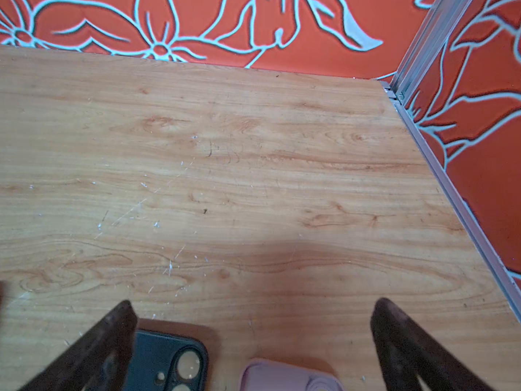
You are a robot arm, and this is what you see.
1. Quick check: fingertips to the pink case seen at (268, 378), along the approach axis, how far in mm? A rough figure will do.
32 mm
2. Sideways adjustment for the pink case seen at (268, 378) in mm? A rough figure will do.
right: 9 mm
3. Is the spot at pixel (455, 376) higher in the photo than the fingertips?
no
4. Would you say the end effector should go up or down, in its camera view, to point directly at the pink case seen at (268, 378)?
down
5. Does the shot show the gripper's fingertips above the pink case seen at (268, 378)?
yes
